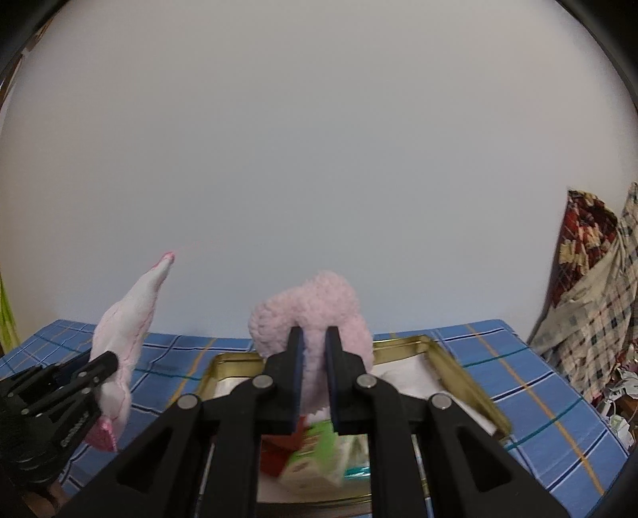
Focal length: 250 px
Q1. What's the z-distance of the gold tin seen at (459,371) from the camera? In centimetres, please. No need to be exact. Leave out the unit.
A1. 23

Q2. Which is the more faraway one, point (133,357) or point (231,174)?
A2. point (231,174)

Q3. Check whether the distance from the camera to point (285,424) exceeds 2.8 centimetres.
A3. Yes.

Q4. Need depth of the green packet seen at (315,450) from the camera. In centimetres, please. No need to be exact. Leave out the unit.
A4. 16

